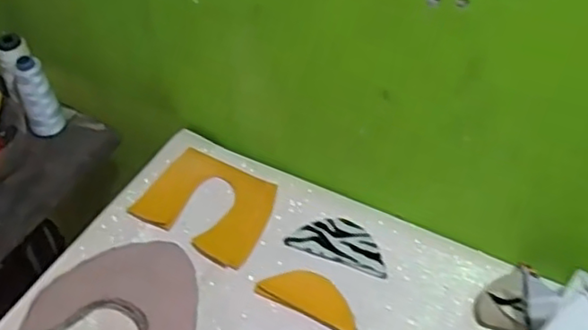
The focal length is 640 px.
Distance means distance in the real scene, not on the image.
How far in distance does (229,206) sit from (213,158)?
7.0 centimetres

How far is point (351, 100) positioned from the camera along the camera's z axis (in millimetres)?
669

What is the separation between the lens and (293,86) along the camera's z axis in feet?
2.288

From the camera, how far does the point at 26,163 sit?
806 millimetres

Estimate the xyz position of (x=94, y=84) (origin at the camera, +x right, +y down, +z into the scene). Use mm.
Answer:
(-290, -117, 919)

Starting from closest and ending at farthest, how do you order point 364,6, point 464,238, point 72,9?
point 364,6 → point 464,238 → point 72,9

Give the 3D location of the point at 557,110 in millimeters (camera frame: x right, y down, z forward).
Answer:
(220, -46, 548)

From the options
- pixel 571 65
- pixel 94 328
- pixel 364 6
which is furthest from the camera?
pixel 94 328

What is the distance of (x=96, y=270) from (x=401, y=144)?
1.154 feet

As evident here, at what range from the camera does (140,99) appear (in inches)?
34.53

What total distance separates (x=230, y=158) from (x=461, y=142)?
28.9 centimetres

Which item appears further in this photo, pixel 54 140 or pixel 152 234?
pixel 54 140

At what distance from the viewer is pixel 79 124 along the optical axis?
0.853 meters

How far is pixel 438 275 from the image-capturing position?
2.282 ft

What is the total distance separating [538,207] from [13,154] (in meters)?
0.611

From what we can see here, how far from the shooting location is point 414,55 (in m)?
0.593

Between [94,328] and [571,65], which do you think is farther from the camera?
[94,328]

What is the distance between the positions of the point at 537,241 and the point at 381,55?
259 millimetres

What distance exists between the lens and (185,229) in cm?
73.3

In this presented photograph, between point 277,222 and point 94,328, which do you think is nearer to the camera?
point 94,328

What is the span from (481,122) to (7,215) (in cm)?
55.0

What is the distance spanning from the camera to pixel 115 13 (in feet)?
2.491

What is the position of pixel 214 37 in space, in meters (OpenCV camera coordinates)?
(-0.090, -0.144, 0.718)
